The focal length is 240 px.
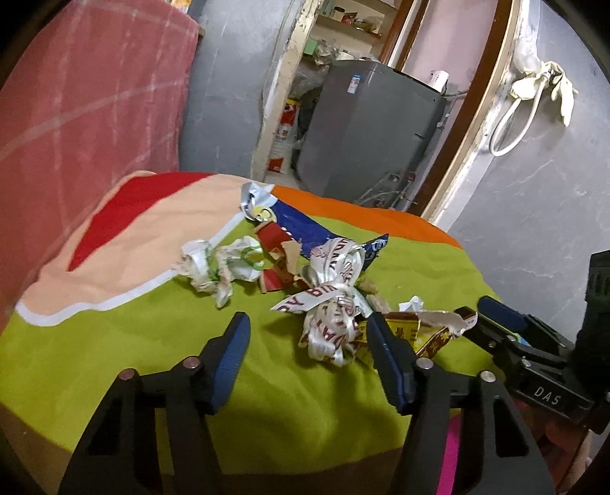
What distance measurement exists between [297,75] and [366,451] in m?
1.71

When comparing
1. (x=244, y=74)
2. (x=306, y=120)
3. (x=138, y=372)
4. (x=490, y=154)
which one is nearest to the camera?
(x=138, y=372)

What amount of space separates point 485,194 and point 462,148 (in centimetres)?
20.8

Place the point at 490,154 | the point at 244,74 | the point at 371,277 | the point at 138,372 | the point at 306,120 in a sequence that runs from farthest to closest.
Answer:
the point at 306,120 > the point at 490,154 > the point at 244,74 > the point at 371,277 > the point at 138,372

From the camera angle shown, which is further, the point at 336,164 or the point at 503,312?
the point at 336,164

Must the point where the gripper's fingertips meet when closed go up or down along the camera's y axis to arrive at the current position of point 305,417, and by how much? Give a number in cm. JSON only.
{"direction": "down", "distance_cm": 4.7}

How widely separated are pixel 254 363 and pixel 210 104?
582 millimetres

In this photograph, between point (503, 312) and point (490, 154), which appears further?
point (490, 154)

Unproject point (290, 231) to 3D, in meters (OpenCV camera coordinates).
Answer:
(-0.014, -0.022, 0.202)

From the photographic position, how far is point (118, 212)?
0.503ft

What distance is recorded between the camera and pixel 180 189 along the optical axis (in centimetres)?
20.1

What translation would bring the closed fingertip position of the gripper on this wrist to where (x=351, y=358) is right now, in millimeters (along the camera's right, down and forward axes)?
(28, 28, 4)

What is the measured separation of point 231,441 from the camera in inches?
3.05

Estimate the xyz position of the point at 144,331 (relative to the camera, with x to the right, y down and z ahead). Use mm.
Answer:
(-85, 39, 97)

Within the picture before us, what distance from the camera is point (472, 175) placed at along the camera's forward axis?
0.72 meters

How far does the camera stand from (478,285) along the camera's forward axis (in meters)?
0.23

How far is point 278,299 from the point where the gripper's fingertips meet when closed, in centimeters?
3.4

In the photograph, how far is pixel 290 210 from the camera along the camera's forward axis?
217mm

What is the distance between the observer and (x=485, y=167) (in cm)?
69.0

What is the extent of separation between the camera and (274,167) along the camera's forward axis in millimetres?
1475

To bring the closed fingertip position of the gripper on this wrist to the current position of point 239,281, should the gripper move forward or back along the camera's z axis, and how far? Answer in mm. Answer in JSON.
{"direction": "forward", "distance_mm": 29}

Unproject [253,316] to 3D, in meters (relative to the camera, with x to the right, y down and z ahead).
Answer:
(-0.033, 0.038, 0.142)

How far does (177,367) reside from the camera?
2.71 inches

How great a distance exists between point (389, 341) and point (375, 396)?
0.198ft

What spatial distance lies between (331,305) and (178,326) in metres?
0.09

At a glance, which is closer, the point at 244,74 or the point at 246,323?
the point at 246,323

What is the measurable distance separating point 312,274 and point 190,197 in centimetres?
13.8
